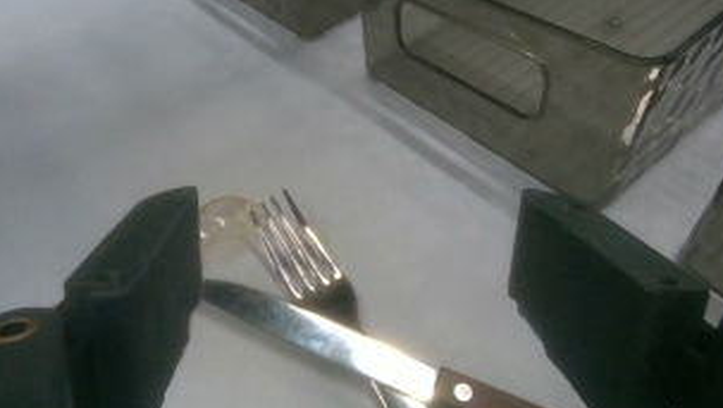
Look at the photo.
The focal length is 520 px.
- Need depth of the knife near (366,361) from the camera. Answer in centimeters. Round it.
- 19 centimeters from the camera.
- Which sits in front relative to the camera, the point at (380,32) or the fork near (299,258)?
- The fork near (299,258) is closest.
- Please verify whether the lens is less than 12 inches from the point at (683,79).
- yes
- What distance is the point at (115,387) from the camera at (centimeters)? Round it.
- The depth is 6 centimeters.
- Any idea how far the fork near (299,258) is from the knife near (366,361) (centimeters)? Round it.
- approx 6 centimeters
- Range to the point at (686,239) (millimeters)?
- Estimated at 220 millimeters.
